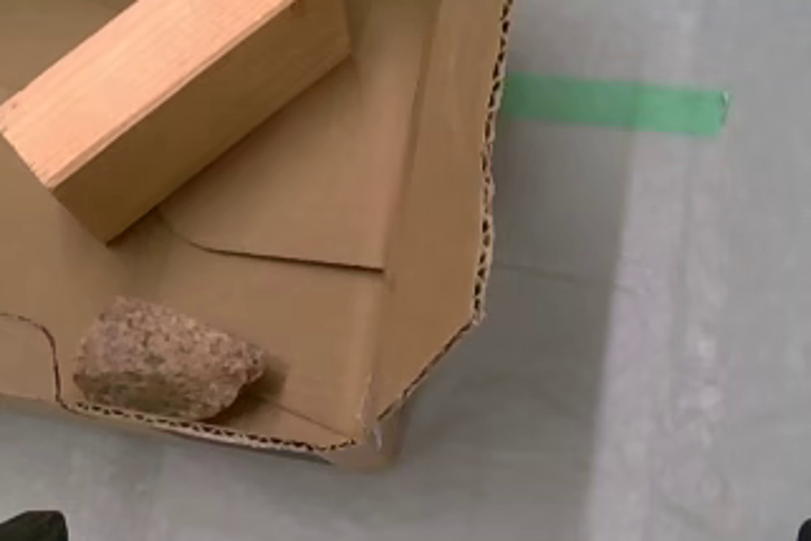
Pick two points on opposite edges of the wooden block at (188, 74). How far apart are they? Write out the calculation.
True size ≈ 6.4 cm
Edge pixels: (135, 5), (238, 139)
Size in the image = √((238 - 135)² + (139 - 5)²) = 169 px
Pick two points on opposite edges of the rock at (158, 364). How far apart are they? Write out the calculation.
True size ≈ 5.9 cm
Edge pixels: (85, 340), (238, 391)
Size in the image = √((238 - 85)² + (391 - 340)²) = 161 px
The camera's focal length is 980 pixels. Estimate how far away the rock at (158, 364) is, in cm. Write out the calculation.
Depth = focal length × true size / size in the image = 980 × 5.9 / 161 = 35.9 cm
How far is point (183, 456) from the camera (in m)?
0.376
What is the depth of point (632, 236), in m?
0.372
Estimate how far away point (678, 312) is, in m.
0.365
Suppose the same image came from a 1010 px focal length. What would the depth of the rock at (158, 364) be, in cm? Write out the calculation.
Depth = focal length × true size / size in the image = 1010 × 5.9 / 161 = 37.0 cm
